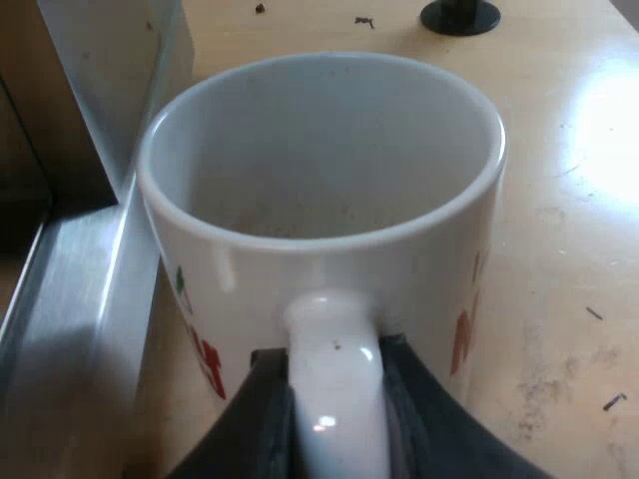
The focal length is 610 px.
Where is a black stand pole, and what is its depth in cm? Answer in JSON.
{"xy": [449, 17], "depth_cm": 38.5}
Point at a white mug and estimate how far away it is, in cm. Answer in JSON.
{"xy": [320, 187], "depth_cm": 19.3}
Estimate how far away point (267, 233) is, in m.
0.192
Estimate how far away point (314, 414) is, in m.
0.095
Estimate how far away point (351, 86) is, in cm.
17.6
